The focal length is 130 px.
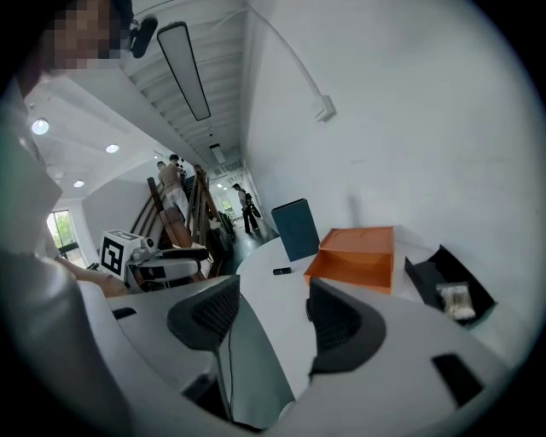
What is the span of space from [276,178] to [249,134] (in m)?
1.02

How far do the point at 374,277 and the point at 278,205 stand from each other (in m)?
1.59

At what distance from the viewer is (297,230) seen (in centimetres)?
51.6

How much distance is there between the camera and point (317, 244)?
20.66 inches

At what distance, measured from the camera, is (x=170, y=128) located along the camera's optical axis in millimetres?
1390

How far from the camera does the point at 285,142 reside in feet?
3.00

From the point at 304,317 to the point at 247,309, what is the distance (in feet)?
4.36

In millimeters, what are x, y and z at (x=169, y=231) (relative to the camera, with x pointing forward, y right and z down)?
(1115, -1081, 151)

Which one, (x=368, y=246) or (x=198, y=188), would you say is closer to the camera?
(x=368, y=246)

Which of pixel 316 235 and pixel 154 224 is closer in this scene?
pixel 316 235

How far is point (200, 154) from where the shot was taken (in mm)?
2870

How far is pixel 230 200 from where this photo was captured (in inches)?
146.99

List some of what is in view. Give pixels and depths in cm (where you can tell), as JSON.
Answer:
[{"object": "short black stick", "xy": [281, 272], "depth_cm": 48.8}, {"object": "tall dark blue box", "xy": [296, 230], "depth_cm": 51.5}, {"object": "open orange box", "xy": [358, 257], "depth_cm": 36.0}, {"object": "black tray", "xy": [426, 277]}]

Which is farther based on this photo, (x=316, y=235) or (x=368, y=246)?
(x=316, y=235)

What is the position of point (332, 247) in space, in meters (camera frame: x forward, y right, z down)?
(0.421, 0.202, 0.108)

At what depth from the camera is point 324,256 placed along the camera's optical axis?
44.6cm

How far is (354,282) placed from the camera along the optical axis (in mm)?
315

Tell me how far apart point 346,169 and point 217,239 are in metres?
2.61
